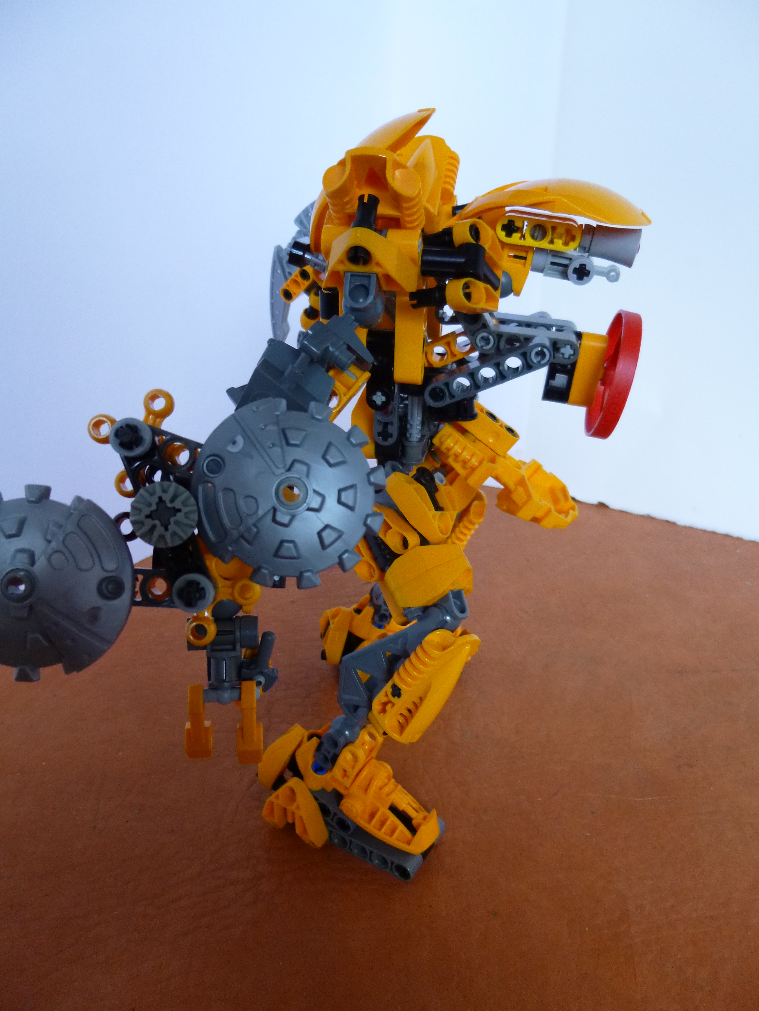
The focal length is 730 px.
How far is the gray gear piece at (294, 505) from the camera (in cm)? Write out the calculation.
Opposite edges: (271, 397), (271, 586)
Actual span ~ 3.7 cm
Apparent span = 586 - 397 = 189 px
Distance = focal length * actual span / apparent span = 730 * 3.7 / 189 = 14.3 cm
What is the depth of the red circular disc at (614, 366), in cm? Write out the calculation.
Opposite edges: (632, 312), (598, 437)
Actual span ~ 4.1 cm
Apparent span = sqrt((632 - 598)**2 + (437 - 312)**2) = 130 px
Distance = focal length * actual span / apparent span = 730 * 4.1 / 130 = 23.0 cm
